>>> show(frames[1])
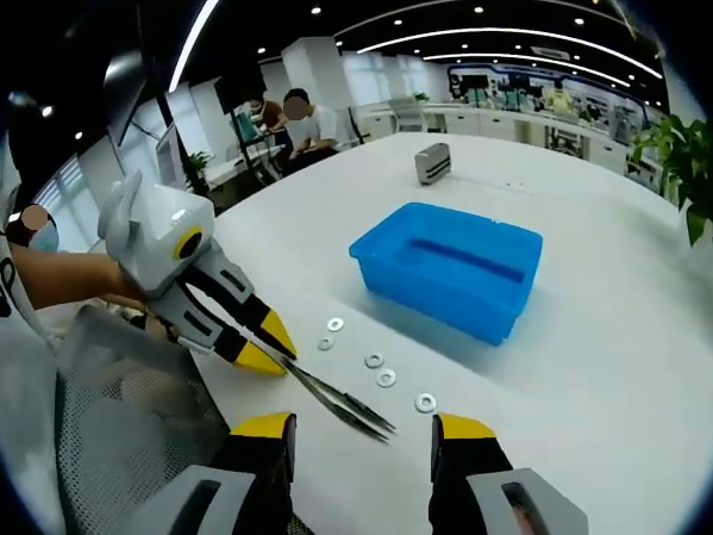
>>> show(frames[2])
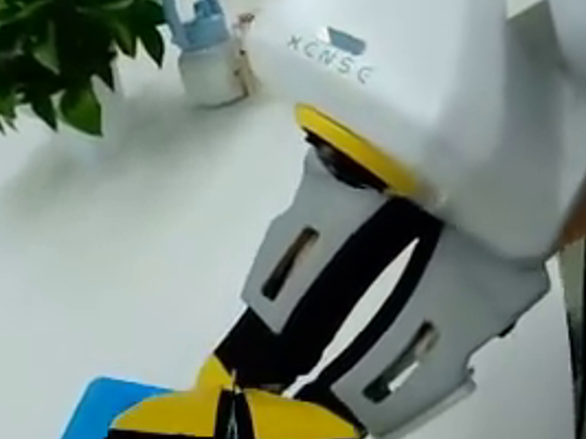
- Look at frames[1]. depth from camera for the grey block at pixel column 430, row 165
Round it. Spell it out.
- Forty-seven centimetres.
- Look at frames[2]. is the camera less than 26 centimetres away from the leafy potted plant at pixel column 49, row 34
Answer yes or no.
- No.
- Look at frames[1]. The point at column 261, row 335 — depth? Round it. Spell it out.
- Twenty-one centimetres.
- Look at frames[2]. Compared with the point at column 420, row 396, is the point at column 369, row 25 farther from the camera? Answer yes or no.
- No.
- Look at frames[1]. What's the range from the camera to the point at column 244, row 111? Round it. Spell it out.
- One hundred sixty centimetres.
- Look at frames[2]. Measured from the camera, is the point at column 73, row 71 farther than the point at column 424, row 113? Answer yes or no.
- Yes.
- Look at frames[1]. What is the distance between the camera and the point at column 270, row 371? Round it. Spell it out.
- Twenty centimetres.
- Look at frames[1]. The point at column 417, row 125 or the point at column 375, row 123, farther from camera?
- The point at column 375, row 123.
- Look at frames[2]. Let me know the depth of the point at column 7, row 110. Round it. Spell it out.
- Fifty centimetres.
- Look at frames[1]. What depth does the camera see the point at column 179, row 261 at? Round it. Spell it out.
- Fourteen centimetres.
